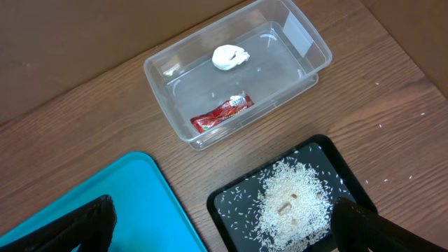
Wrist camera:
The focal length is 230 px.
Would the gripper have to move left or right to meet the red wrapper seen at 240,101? Right
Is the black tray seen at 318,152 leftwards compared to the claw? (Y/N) N
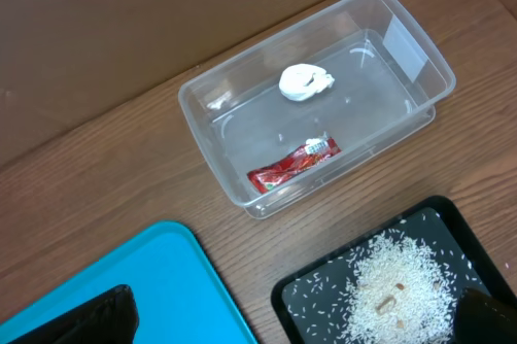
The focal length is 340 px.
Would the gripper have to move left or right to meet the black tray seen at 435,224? Right
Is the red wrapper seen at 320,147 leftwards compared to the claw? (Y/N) N
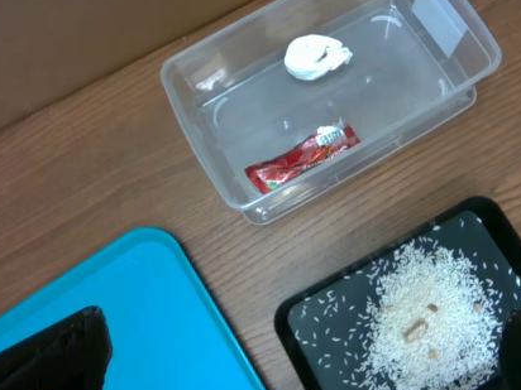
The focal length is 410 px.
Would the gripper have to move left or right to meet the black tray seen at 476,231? Right
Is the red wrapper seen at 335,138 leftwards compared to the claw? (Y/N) N
